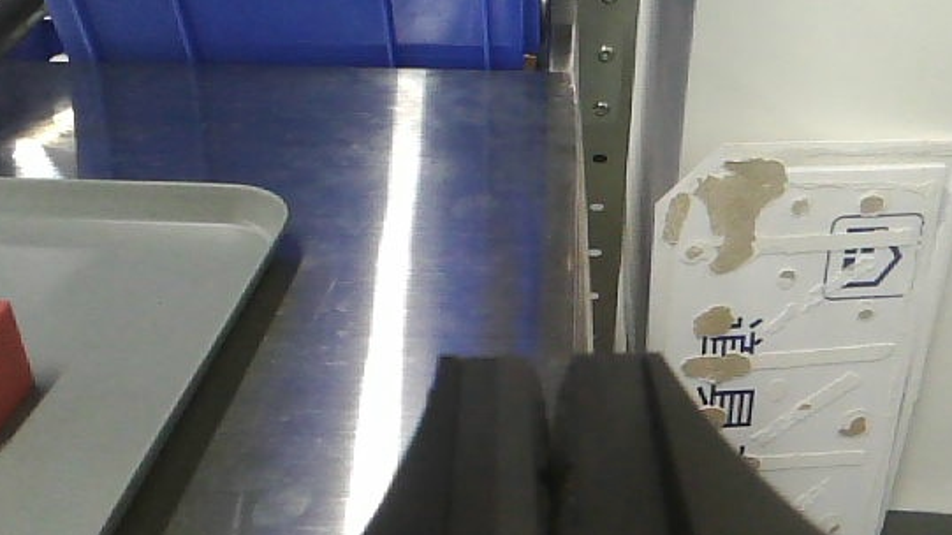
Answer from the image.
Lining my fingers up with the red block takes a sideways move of 6.7 in left.
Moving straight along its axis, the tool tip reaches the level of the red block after 5.4 in.
